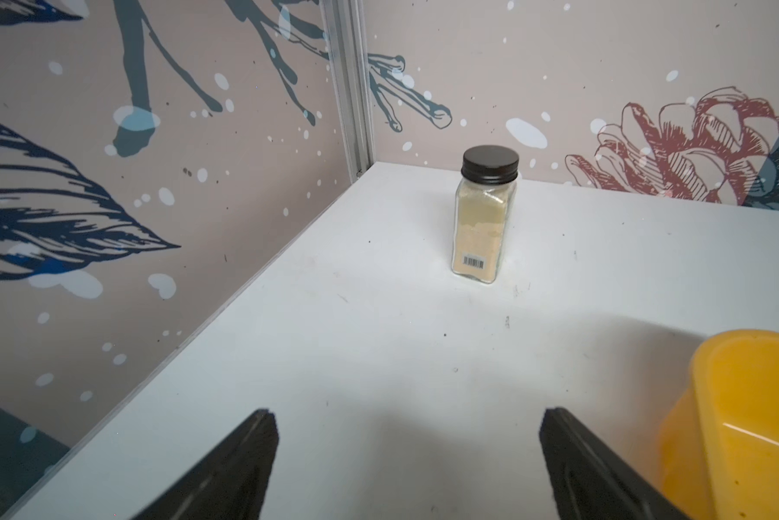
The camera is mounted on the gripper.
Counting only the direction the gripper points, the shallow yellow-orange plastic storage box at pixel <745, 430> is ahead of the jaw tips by 0.043 m.
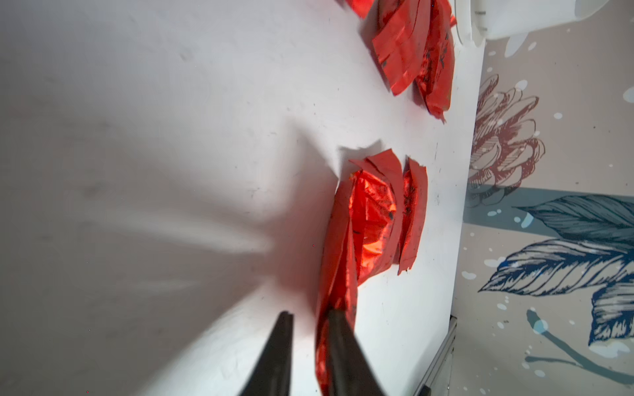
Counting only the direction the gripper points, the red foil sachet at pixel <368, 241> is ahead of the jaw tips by 0.048 m.
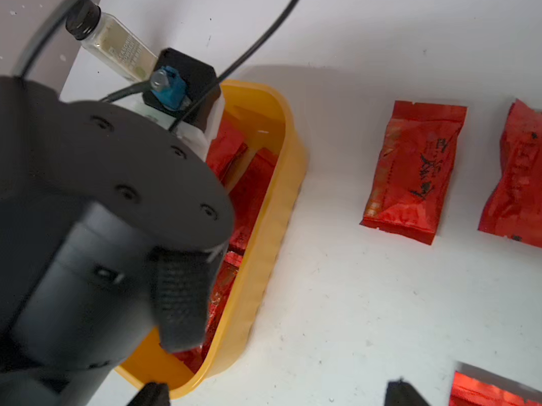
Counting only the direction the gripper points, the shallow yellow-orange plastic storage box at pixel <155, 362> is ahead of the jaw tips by 0.136 m.
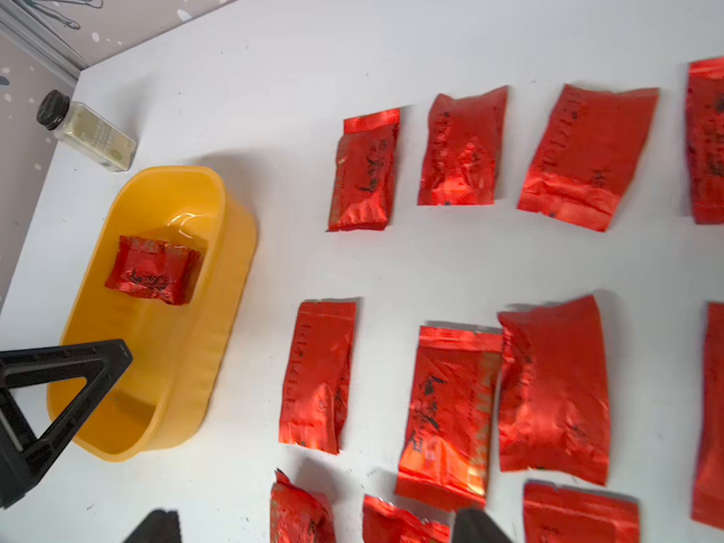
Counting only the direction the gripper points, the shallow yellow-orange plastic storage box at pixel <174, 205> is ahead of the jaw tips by 0.377 m.
